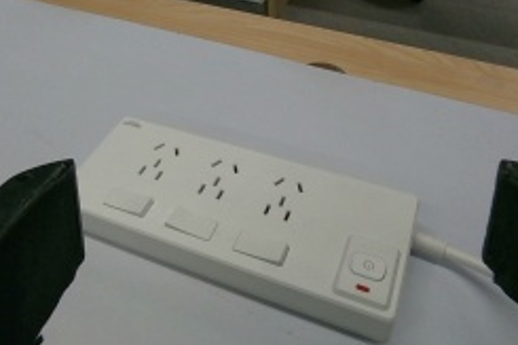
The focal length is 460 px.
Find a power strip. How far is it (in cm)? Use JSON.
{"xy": [248, 216], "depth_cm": 27.2}
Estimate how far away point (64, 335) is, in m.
0.250
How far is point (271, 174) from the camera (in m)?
0.295
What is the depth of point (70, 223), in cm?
8.7
